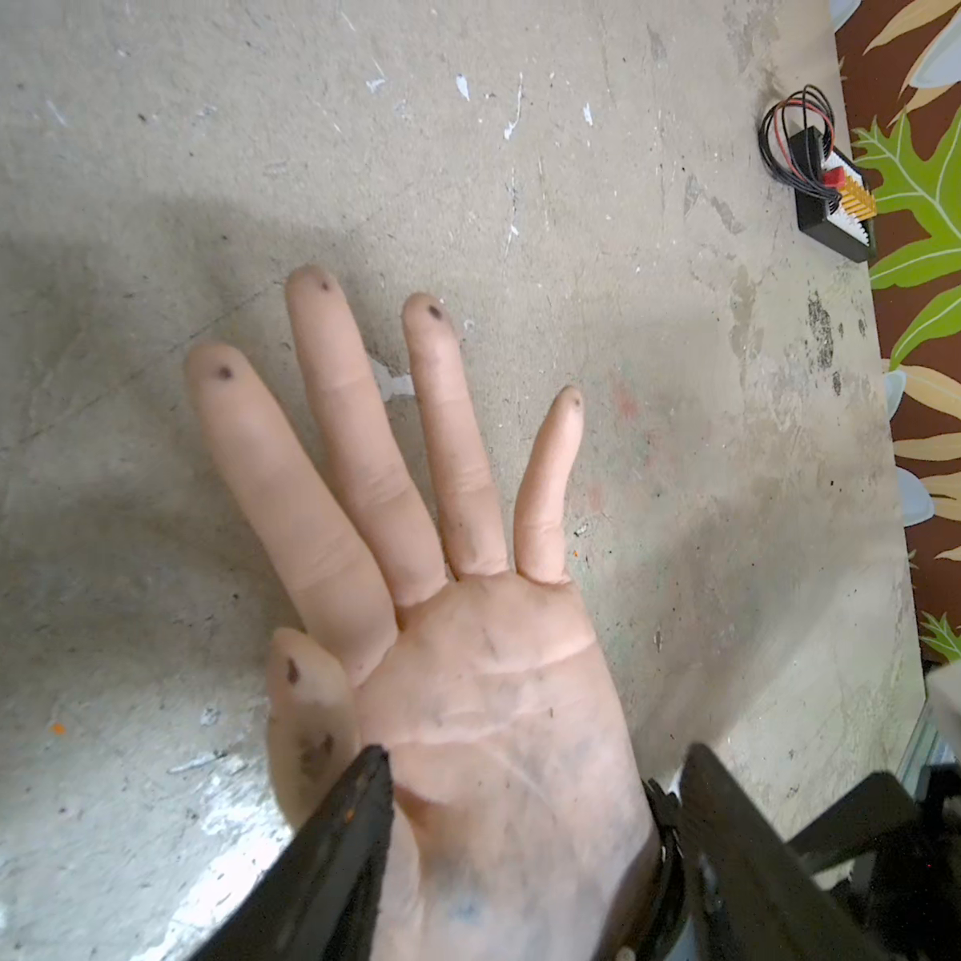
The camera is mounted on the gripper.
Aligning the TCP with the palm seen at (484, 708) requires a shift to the left.
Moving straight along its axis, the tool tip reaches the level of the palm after 3 centimeters.
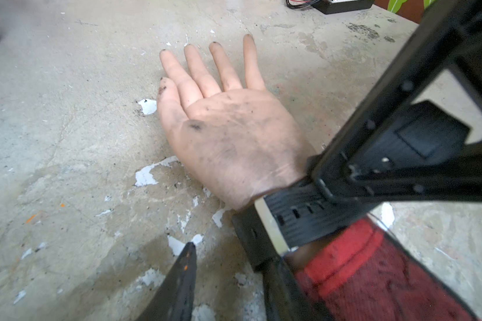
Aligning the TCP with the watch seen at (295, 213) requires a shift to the right.
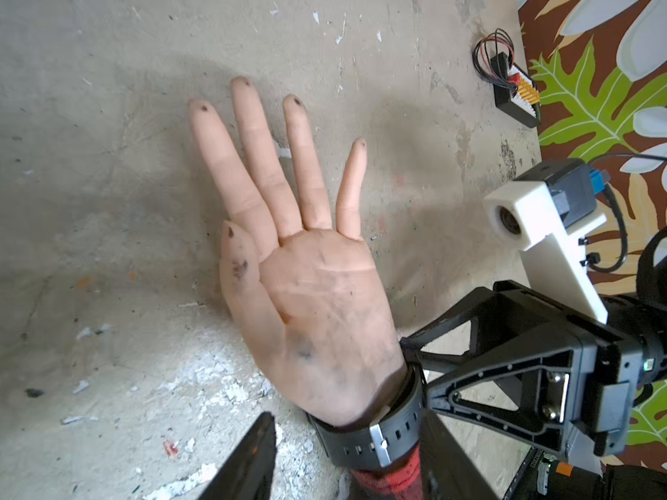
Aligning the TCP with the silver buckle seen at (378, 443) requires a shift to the right.
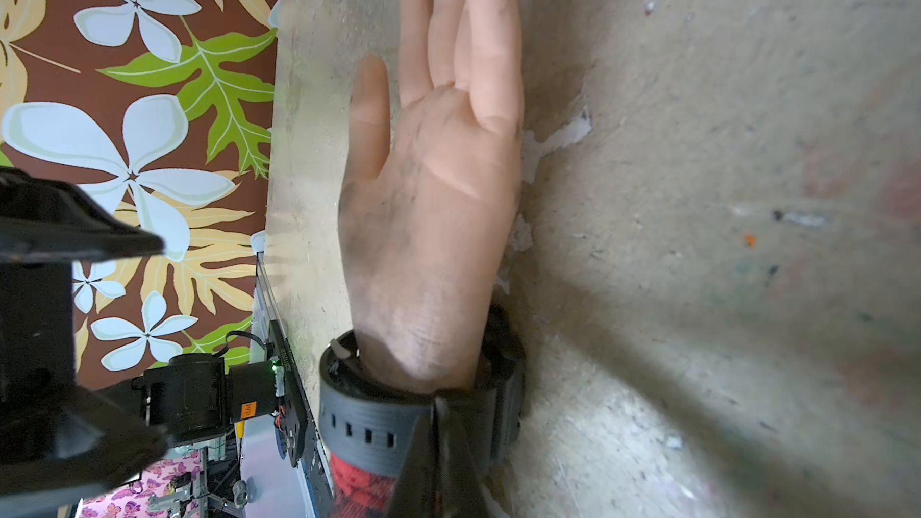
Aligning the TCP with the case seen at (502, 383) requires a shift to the right.
